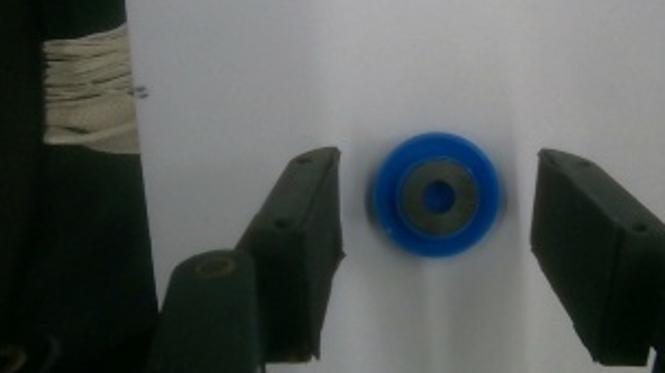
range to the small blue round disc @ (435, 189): 4.6 inches
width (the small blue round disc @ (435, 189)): 1.2 inches
